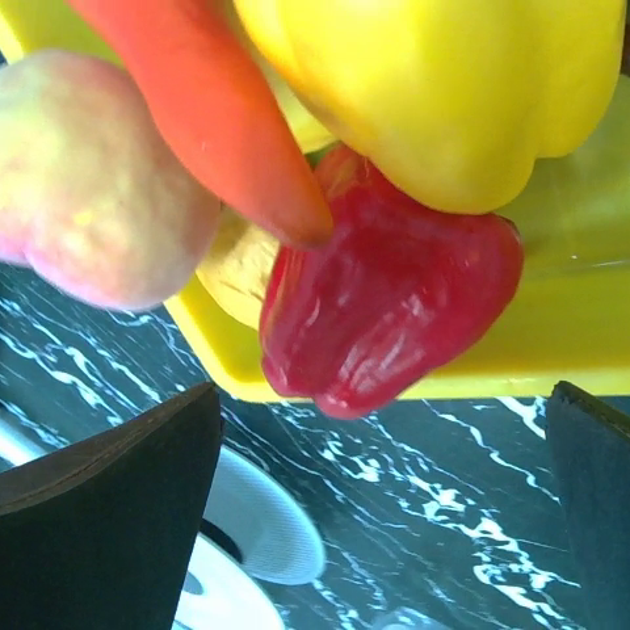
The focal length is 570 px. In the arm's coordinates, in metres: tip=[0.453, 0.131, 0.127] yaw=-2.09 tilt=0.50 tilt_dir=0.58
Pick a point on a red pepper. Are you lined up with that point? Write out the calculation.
Red pepper: pixel (386, 301)
Where the gripper would land: (405, 359)
Error right in the image ≈ -0.008 m
Error up in the image ≈ 0.015 m
Image right, in the arm's axes = (cos(yaw), sin(yaw)) = (cos(-2.09), sin(-2.09)) = (-0.496, -0.868)
Image up, in the arm's axes = (-sin(yaw), cos(yaw)) = (0.868, -0.496)
Move = error right * image right + error up * image up = -0.008 * (-0.496, -0.868) + 0.015 * (0.868, -0.496) = (0.017, 0.000) m
Goal = tip + move = (0.453, 0.131) + (0.017, 0.000) = (0.470, 0.131) m
Length of the move = sqrt(0.017^2 + 0.000^2) = 0.017 m
Lined up (within 0.02 m)? 0.017 < 0.02, so yes
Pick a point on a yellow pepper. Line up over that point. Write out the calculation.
Yellow pepper: pixel (460, 85)
Where the gripper would land: (405, 359)
Error right in the image ≈ 0.012 m
Error up in the image ≈ 0.077 m
Image right, in the arm's axes = (cos(yaw), sin(yaw)) = (cos(-2.09), sin(-2.09)) = (-0.496, -0.868)
Image up, in the arm's axes = (-sin(yaw), cos(yaw)) = (0.868, -0.496)
Move = error right * image right + error up * image up = 0.012 * (-0.496, -0.868) + 0.077 * (0.868, -0.496) = (0.061, -0.049) m
Goal = tip + move = (0.453, 0.131) + (0.061, -0.049) = (0.514, 0.082) m
Length of the move = sqrt(0.061^2 + (-0.049)^2) = 0.078 m
Lined up already (within 0.02 m)? 0.078 >= 0.02, so no
